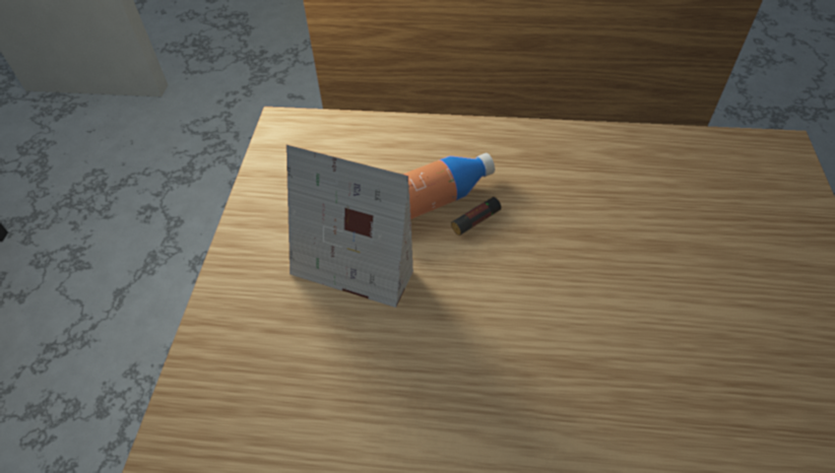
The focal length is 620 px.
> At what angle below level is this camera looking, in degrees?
51
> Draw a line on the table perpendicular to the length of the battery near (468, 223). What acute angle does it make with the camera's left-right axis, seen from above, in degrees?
54
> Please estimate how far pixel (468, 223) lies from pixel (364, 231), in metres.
0.159
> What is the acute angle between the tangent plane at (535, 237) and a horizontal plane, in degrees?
0
